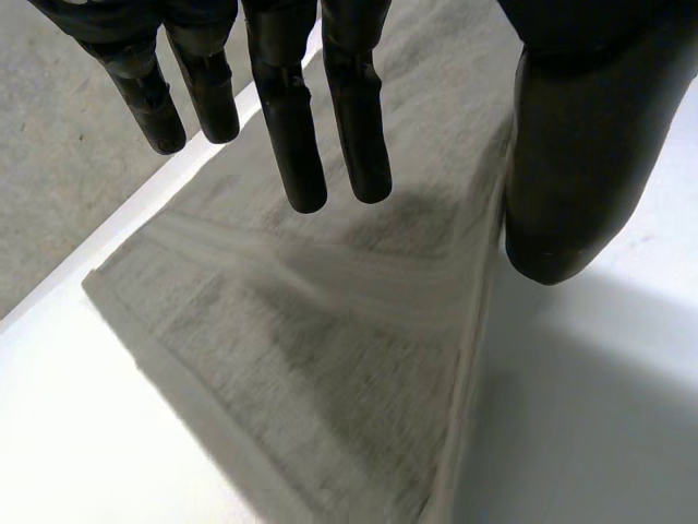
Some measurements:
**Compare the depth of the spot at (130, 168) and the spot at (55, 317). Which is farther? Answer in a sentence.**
The spot at (130, 168) is the farther one.

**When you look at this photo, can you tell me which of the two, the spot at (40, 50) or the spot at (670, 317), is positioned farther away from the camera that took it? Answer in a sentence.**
The spot at (40, 50) is farther.

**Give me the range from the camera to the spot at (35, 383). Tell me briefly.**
Approximately 0.361 m.

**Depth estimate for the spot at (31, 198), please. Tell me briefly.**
Close to 0.589 m.

